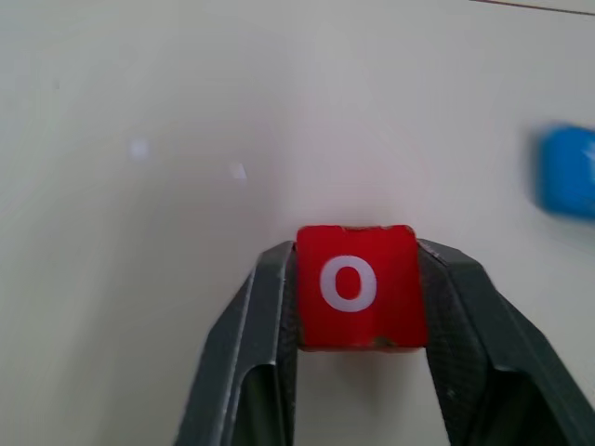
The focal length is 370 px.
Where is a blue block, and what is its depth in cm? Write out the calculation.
Pixel: (566, 171)
Endpoints: (563, 124), (563, 216)
Span in pixels = 216 − 124 = 92 px
Actual span ≈ 3.0 cm
Depth = focal length × actual span ÷ span in pixels = 370 × 3.0 ÷ 92 = 12.1 cm
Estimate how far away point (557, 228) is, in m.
0.12
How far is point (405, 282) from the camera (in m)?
0.09
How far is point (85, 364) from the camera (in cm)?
9.6
